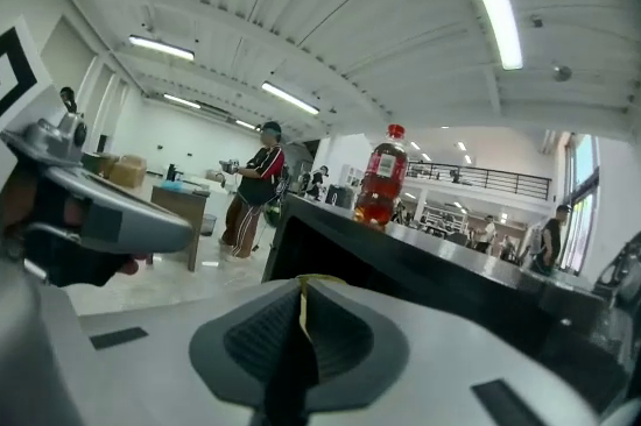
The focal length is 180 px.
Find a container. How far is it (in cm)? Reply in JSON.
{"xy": [375, 178], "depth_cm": 25.3}
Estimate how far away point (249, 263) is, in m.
1.936
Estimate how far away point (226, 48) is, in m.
2.181
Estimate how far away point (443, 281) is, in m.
0.093
